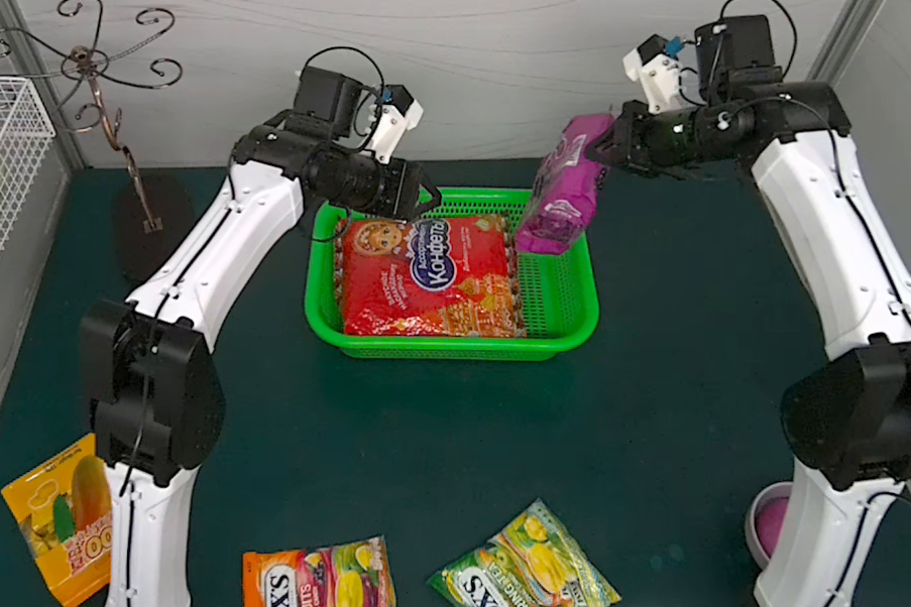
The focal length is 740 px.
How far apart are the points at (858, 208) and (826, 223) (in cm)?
2.8
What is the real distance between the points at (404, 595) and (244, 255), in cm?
44.4
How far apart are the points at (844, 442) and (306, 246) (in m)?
0.672
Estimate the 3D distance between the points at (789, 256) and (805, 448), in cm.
64.7
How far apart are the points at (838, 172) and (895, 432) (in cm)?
19.4
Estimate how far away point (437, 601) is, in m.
0.802
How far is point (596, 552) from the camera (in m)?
0.836
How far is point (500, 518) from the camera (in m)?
0.851
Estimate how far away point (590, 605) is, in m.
0.781
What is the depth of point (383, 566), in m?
0.810
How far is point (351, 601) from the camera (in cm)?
77.4
